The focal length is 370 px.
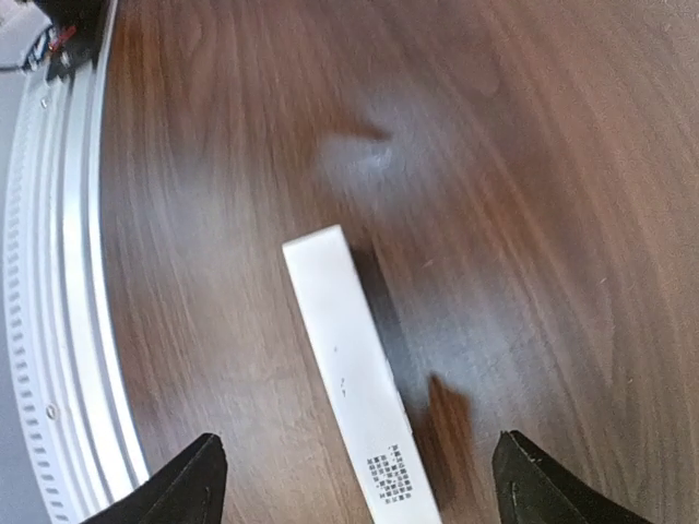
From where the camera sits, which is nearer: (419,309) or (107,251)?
(419,309)

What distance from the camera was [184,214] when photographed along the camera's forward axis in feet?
0.675

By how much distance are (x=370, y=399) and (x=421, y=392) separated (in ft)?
0.114

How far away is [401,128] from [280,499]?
0.217 meters

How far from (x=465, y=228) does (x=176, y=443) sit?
202mm

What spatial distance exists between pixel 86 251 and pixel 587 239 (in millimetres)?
315

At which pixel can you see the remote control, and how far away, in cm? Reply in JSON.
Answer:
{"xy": [352, 349], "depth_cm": 15.5}

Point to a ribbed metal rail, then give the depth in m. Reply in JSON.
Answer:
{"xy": [55, 284], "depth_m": 0.206}

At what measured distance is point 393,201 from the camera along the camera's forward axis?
19.3 cm

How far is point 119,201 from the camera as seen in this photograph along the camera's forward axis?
8.45 inches

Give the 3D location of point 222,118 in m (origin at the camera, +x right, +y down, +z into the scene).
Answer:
(-0.085, -0.091, 0.217)

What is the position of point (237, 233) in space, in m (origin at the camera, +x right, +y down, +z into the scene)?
(-0.065, -0.015, 0.199)

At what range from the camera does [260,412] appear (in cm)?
17.9

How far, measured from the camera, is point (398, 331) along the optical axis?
180mm

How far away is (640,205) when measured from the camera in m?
0.177

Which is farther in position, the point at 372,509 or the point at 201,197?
the point at 201,197

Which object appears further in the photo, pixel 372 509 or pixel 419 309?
pixel 419 309

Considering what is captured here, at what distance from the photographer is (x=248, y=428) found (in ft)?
0.582

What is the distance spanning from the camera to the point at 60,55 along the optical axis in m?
0.245
